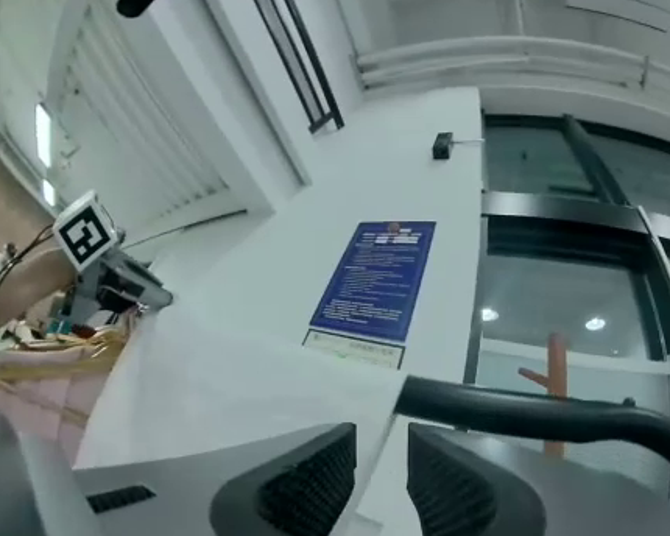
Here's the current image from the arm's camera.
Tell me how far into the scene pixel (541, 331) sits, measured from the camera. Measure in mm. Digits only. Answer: 717
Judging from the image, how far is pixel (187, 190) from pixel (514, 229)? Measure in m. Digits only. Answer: 2.493
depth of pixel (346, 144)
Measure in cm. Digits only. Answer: 172.9
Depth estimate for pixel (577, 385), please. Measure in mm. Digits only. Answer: 488
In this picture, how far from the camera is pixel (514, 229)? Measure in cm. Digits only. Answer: 98.6
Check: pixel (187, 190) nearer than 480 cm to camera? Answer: Yes
